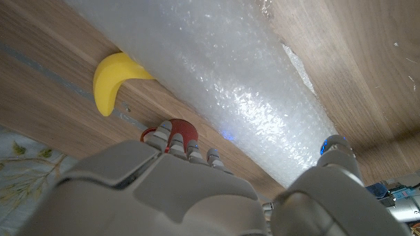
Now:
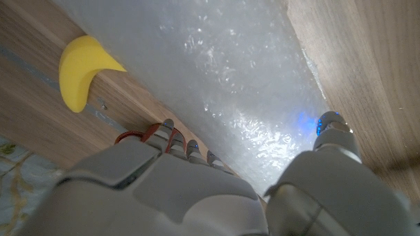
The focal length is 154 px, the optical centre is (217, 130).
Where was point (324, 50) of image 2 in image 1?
[306, 46]
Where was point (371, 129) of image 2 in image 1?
[354, 107]
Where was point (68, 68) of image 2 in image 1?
[102, 81]
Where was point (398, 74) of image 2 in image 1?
[370, 59]
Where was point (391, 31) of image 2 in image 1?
[360, 26]
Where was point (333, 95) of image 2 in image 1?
[319, 81]
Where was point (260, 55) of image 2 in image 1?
[252, 64]
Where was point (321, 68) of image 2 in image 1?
[306, 60]
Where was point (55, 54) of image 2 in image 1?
[87, 70]
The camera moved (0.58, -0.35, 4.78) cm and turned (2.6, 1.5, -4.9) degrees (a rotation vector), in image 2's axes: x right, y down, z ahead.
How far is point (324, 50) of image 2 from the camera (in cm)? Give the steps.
In image 1: (306, 46)
Lens distortion: small, but non-square pixels can throw off triangulation
Estimated depth ~ 18.0 cm
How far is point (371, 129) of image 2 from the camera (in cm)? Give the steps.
In image 1: (354, 107)
Lens distortion: small
Corrected for the turn = (354, 107) rotated by (-2.6, -1.5, 4.9) degrees = (348, 126)
Shift in x = 348 - 371 = -23 px
Pixels from centre = 348 - 217 = 131 px
Depth = (focal length * move right - pixels from centre * move ahead) / shift = (154 * 0.58 - 131 * 4.78) / (-23) = (89.32 - 626.18) / (-23) = -536.86 / (-23) = 23.3 cm
